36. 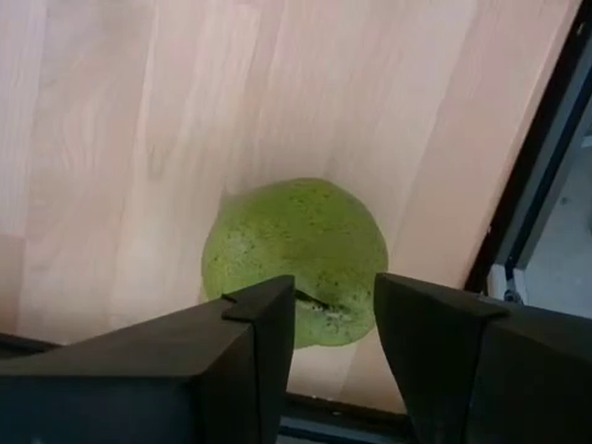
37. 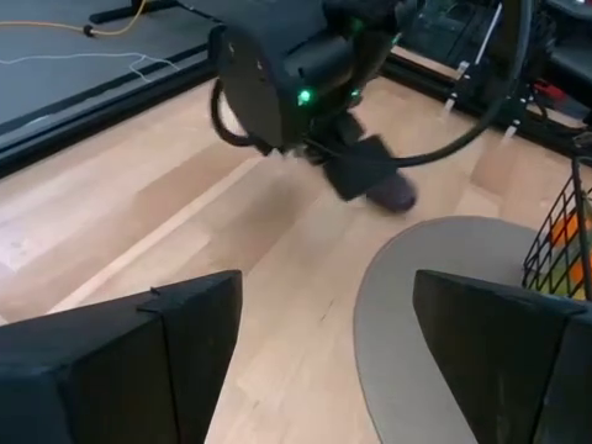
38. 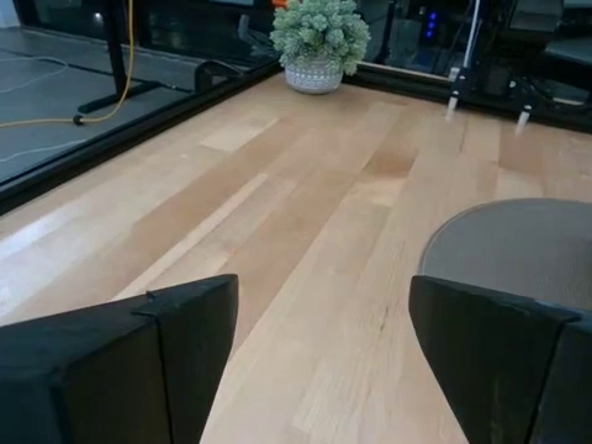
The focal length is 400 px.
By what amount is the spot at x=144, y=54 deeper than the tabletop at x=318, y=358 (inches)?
125.0 inches.

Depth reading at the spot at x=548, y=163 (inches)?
19.5 inches.

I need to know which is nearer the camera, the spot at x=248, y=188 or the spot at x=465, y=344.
The spot at x=465, y=344.

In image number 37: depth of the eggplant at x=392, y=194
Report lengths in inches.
17.3 inches.

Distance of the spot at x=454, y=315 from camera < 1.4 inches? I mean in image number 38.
Nope.

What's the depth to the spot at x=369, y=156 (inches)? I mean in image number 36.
8.0 inches.

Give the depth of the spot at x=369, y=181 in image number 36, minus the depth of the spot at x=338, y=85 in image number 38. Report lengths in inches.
-17.2 inches.

